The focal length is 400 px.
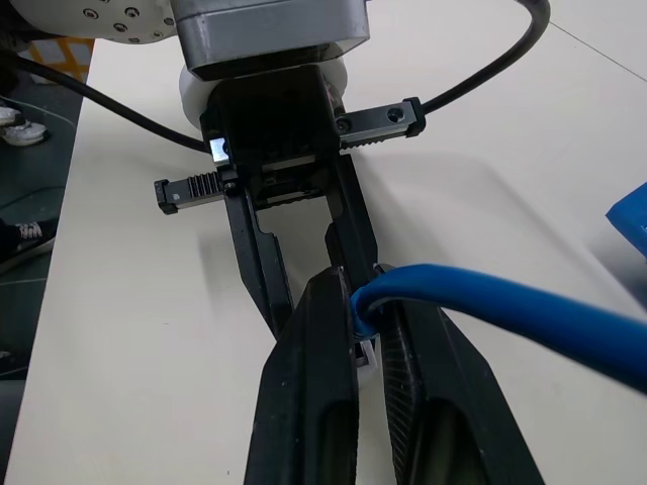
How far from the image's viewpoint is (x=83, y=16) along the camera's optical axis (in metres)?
0.163

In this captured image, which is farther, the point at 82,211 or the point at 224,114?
the point at 82,211

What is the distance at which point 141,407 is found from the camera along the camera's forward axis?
152mm

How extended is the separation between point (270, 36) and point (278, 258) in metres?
0.071

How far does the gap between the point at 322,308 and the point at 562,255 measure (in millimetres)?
163

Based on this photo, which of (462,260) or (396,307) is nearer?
(396,307)

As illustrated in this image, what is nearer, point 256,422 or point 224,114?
point 256,422

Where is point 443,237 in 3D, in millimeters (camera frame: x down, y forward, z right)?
(-2, 198, 61)

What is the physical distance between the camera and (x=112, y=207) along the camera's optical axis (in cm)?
21.7

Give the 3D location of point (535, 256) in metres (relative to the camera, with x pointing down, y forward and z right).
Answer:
(0.007, 0.191, 0.103)

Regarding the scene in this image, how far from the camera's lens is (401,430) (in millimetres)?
68

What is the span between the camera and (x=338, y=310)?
0.249 feet

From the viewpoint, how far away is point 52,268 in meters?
0.195

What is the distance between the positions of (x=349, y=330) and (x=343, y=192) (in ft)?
0.242

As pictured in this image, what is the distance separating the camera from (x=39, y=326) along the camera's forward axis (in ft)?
0.576

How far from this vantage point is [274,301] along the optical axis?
128 mm

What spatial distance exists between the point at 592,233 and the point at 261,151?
170mm
